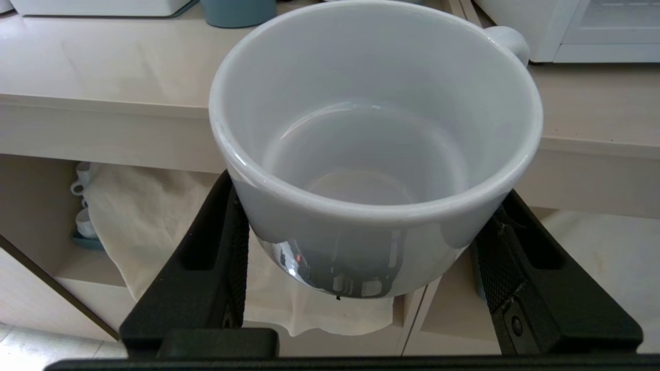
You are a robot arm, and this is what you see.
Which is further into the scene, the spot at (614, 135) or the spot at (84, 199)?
spot at (84, 199)

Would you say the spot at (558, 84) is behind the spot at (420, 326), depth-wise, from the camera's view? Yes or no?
no

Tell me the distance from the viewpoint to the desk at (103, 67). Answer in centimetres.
42

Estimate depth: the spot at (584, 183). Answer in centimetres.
34

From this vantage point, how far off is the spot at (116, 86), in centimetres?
38

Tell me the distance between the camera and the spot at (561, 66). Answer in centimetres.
40

